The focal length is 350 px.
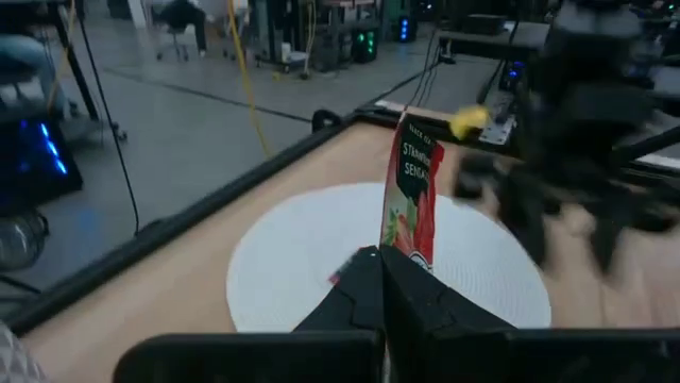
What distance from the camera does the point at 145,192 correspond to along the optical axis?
223.2 centimetres

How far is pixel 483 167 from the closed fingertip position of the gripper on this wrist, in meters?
0.209

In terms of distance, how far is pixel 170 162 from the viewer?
2598mm

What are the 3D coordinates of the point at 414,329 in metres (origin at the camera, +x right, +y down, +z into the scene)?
(0.014, 0.026, 0.066)

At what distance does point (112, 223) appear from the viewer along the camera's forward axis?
1941mm

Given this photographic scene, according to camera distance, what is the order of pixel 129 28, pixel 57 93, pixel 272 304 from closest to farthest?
pixel 272 304 < pixel 57 93 < pixel 129 28

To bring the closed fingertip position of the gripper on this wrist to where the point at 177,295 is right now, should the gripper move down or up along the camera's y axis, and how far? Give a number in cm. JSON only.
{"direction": "down", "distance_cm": 9.1}

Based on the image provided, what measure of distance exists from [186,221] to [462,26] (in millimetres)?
1129

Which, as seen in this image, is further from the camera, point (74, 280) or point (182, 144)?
point (182, 144)

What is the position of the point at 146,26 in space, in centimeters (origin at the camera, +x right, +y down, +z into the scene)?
(-319.7, -275.1, 553.6)

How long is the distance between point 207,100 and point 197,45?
224.3cm

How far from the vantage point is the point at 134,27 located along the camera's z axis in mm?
5689

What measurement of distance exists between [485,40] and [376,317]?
1.274m

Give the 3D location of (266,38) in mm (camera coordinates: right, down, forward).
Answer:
(-1169, -2388, 5229)

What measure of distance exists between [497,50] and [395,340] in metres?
1.246

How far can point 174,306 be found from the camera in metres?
0.366

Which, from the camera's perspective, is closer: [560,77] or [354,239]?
[560,77]

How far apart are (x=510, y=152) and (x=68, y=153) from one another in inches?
100.52

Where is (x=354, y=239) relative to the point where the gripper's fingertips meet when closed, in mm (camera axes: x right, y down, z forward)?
(6, 41, 356)

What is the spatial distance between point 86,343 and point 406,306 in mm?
382

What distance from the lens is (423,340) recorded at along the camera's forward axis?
2.43 inches

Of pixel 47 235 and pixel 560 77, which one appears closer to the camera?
pixel 560 77

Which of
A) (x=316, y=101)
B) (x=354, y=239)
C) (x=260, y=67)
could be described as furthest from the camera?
(x=260, y=67)

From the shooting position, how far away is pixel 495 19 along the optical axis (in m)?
1.139

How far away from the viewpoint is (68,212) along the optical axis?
203.0cm

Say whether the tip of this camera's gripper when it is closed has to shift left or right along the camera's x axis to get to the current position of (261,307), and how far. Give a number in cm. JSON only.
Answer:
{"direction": "left", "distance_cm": 9.6}

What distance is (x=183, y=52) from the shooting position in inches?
214.16
